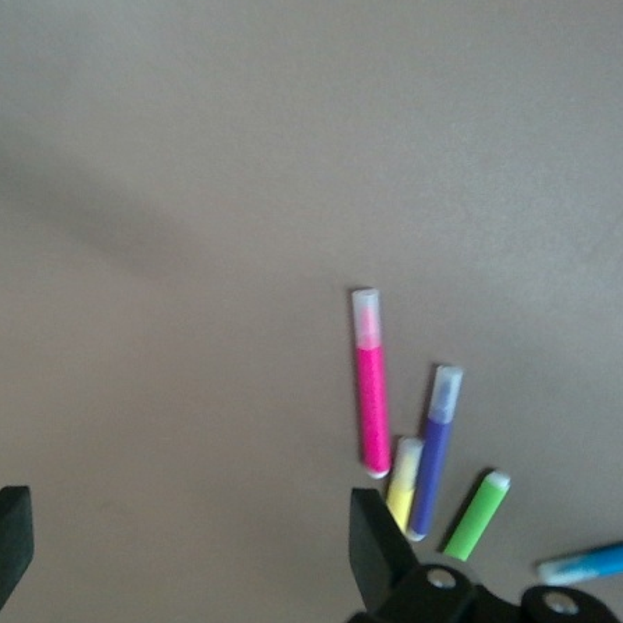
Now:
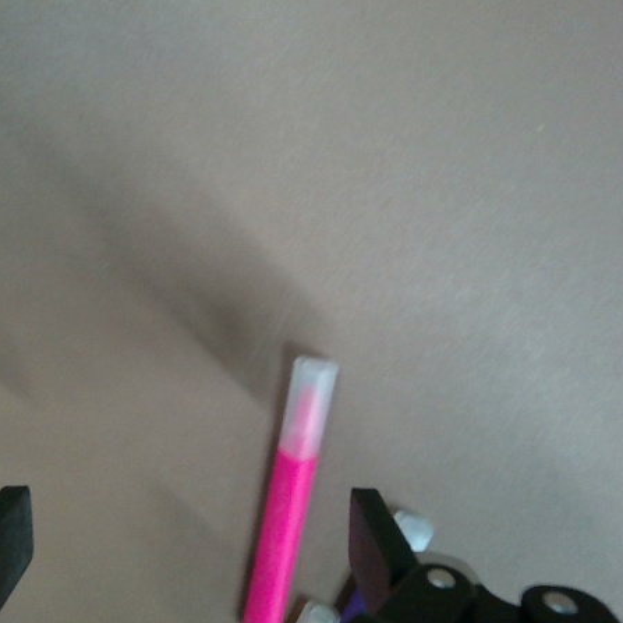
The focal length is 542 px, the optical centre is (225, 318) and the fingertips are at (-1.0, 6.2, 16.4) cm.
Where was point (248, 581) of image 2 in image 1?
[361, 430]
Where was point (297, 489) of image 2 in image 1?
[375, 367]
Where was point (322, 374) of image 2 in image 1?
[371, 296]
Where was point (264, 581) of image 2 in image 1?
[370, 430]
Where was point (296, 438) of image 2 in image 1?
[365, 337]
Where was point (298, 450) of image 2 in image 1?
[369, 343]
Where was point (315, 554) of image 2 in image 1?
[398, 404]
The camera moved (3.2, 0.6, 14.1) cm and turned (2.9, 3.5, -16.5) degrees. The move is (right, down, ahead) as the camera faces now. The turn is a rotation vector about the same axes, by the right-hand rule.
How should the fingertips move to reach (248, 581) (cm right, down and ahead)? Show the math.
In image 1: (361, 430)
Lens distortion: small
Corrected for the turn = (361, 430) rotated by (-2.9, -3.5, 16.5) degrees = (287, 487)
Parallax in y = 487 - 581 = -94 px
Pixels from centre = 487 - 318 = 169 px
Depth = (focal length * move down - pixels from centre * move ahead) / parallax = (542 * 0.6 - 169 * 14.1) / (-94) = (325.2 - 2382.9) / (-94) = -2057.7 / (-94) = 21.9 cm
Right of the camera = (x - centre x) * depth / focal length = (248 - 225) * 21.9 / 542 = 0.9 cm
Down from the camera = (y - centre y) * depth / focal length = (581 - 318) * 21.9 / 542 = 10.6 cm
From the fingertips = (right, down, depth) - fingertips = (0.9, 10.6, 21.9) - (-1.0, 6.2, 16.4) = (1.9, 4.4, 5.5) cm
Is that point where the fingertips would close? no
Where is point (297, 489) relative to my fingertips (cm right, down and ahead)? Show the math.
In image 1: (375, 367)
Lens distortion: small
Corrected for the turn = (375, 367) rotated by (-2.9, -3.5, 16.5) degrees = (318, 429)
Parallax in y = 429 - 489 = -60 px
Pixels from centre = 429 - 318 = 111 px
Depth = (focal length * move down - pixels from centre * move ahead) / parallax = (542 * 0.6 - 111 * 14.1) / (-60) = (325.2 - 1565.1) / (-60) = -1239.9 / (-60) = 20.7 cm
Right of the camera = (x - centre x) * depth / focal length = (297 - 225) * 20.7 / 542 = 2.7 cm
Down from the camera = (y - centre y) * depth / focal length = (489 - 318) * 20.7 / 542 = 6.5 cm
From the fingertips = (right, down, depth) - fingertips = (2.7, 6.5, 20.7) - (-1.0, 6.2, 16.4) = (3.7, 0.3, 4.3) cm
Is that point where the fingertips would close? no
